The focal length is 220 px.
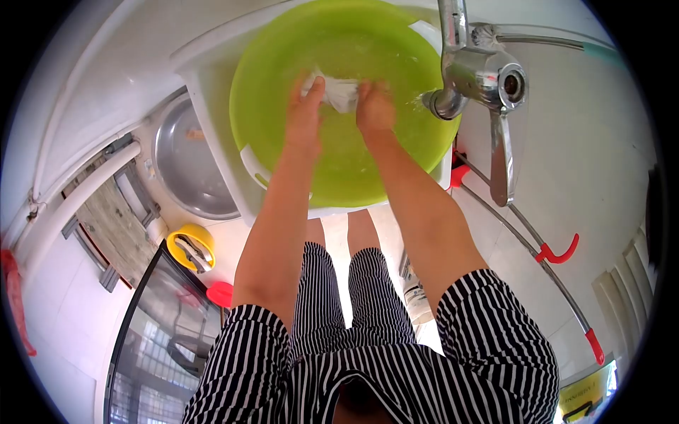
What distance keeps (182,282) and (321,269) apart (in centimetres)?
133.5

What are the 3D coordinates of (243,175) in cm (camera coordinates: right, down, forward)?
(-18.0, -9.0, 41.6)

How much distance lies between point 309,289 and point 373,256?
0.23 m

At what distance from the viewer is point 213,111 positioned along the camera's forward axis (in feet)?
1.06

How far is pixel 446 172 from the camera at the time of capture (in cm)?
43.2

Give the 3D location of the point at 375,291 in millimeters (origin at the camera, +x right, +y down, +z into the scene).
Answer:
(132, 213, 600)

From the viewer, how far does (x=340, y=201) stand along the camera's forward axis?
45.8 cm

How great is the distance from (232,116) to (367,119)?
24.0cm

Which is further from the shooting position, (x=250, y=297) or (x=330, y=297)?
(x=330, y=297)

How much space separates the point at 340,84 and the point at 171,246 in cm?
121.3

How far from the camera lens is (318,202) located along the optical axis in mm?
450

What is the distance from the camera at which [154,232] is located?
2.932ft

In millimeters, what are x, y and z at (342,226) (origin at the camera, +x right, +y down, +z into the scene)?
(61, 37, 1117)

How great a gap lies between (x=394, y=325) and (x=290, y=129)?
0.52 m

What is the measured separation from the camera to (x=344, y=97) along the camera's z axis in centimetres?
37.8

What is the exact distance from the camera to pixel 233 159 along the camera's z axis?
1.285ft

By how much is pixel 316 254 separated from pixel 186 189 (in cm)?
69.4

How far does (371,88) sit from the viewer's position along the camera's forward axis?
1.180ft

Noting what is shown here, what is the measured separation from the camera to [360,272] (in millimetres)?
657
